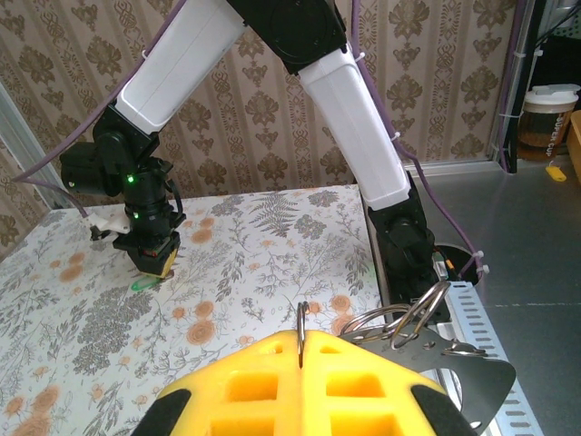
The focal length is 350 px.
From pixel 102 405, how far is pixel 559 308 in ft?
1.942

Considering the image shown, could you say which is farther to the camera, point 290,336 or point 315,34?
point 315,34

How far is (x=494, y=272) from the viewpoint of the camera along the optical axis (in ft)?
1.688

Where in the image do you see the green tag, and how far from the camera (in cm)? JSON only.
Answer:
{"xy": [141, 284], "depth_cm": 58.6}

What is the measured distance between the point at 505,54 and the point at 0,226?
1.045m

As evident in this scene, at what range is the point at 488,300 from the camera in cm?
48.0

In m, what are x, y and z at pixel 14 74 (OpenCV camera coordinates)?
(-0.554, -0.285, 0.695)

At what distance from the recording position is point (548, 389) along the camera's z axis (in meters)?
0.382

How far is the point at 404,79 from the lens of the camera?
0.666 meters

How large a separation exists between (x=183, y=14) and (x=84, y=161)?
0.775 ft

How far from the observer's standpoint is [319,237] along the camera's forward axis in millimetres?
624

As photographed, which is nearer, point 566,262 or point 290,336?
point 290,336

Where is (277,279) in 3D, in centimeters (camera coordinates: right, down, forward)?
(-2.6, 9.5, 55.8)

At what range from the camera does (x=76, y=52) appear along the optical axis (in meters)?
0.663

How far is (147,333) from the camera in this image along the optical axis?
0.505 metres

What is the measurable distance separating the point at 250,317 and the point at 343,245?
7.81 inches

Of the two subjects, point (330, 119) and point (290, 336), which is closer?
point (290, 336)

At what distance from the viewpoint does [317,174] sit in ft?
2.637
